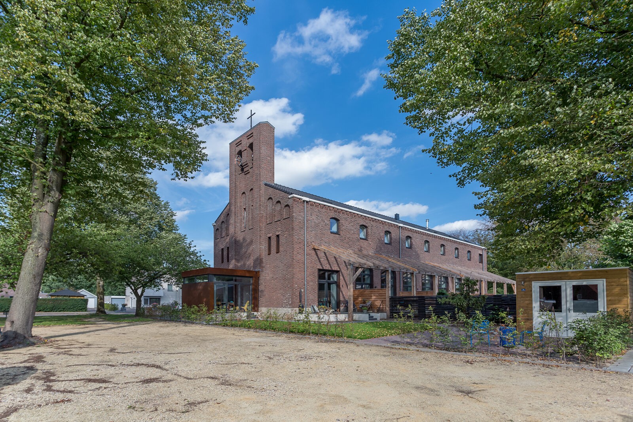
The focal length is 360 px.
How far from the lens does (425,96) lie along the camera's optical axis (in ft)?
40.3

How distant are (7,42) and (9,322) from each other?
26.8 feet

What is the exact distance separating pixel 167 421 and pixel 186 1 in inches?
537

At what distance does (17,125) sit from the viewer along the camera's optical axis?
11.8 m

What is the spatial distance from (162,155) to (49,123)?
11.3ft

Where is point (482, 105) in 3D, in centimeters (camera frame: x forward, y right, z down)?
(1047, 483, -306)

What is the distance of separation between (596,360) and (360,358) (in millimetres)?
5106

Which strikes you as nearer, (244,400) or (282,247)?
(244,400)

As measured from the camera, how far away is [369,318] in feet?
66.9

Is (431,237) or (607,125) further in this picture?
(431,237)

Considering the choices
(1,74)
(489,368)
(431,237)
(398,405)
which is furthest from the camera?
(431,237)

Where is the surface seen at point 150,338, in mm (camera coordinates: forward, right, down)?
(12477, -5735, 4412)

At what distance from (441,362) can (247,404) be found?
4928mm

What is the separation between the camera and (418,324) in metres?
13.6

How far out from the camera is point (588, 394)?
5.45 m

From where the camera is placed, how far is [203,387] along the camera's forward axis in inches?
229

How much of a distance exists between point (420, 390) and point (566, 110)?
7.75 m

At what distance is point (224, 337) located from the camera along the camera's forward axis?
42.0ft

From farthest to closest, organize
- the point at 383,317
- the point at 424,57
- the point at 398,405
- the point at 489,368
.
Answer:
the point at 383,317 > the point at 424,57 > the point at 489,368 > the point at 398,405

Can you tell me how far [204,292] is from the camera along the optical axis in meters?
22.1

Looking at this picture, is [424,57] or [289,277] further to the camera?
[289,277]

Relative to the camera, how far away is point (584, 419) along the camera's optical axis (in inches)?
172

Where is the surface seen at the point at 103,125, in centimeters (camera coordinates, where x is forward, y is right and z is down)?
(1215, -717, -290)
